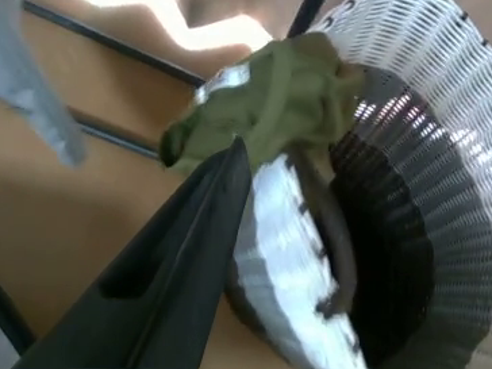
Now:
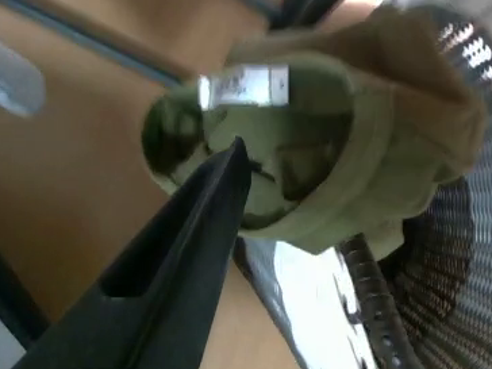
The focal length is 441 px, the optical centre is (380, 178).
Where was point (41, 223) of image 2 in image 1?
[65, 278]
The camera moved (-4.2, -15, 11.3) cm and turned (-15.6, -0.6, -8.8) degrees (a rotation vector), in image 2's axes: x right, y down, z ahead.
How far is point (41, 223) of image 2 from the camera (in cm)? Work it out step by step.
In image 1: (65, 278)
Lens distortion: too large to triangulate
Depth ≈ 50.9 cm
